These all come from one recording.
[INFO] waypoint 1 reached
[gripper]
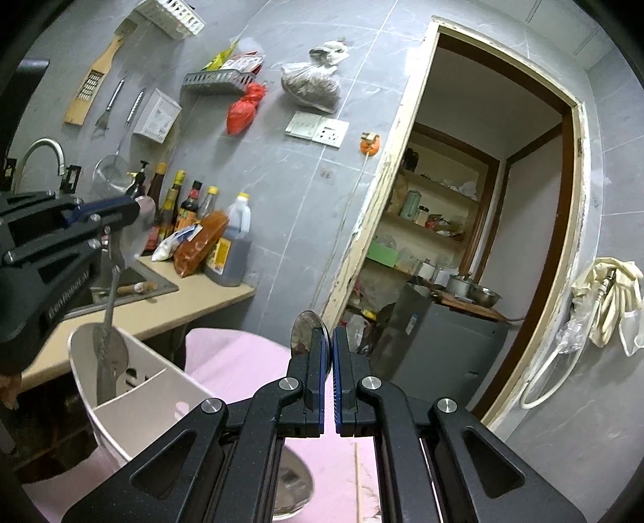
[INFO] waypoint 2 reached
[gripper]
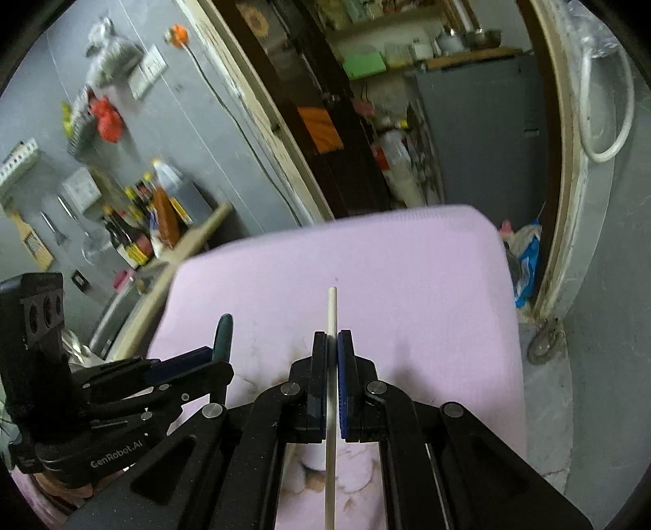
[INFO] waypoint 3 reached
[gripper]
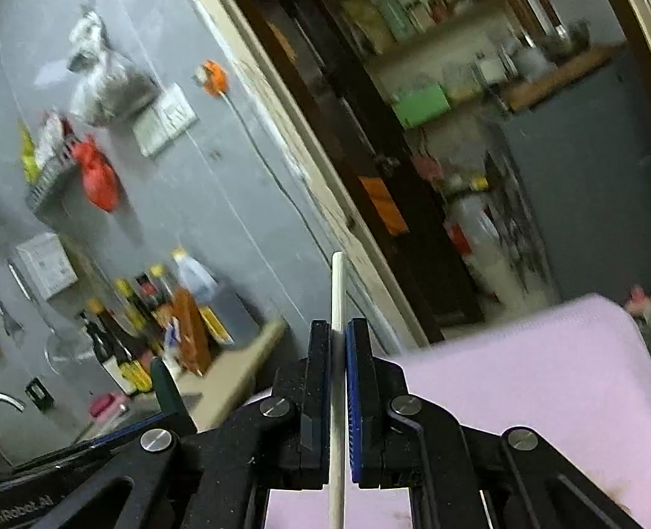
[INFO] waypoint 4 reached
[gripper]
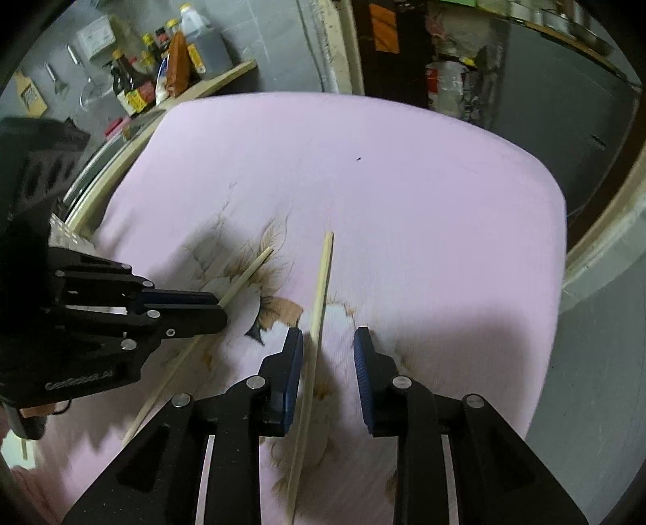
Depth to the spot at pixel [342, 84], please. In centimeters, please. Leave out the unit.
44.3
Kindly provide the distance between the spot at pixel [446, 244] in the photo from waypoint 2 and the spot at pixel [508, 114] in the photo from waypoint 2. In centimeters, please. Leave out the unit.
78.0
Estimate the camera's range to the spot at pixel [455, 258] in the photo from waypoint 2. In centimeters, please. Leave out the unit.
21.5
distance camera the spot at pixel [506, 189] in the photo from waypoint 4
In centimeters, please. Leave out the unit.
13.3
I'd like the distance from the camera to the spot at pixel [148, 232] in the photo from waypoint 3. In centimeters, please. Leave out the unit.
87.6
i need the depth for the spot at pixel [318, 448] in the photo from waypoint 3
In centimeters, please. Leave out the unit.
7.0
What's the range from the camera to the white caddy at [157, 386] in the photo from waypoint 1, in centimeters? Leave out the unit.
13.6
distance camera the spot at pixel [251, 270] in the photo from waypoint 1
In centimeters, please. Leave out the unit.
71.4
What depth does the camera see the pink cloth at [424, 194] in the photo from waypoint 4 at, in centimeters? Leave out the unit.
14.8
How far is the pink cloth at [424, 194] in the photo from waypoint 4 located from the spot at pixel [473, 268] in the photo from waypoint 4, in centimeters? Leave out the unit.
5.8
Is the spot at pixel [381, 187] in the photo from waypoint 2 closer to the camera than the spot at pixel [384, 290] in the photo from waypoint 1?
Yep
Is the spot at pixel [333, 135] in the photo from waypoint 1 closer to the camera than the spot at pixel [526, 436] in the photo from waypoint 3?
Nope
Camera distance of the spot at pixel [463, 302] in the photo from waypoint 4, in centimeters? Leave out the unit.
11.6
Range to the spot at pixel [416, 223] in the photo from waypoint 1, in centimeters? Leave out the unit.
183.0
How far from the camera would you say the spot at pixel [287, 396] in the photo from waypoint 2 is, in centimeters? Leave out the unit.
7.4
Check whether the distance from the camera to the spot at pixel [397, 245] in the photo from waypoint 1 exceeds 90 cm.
Yep
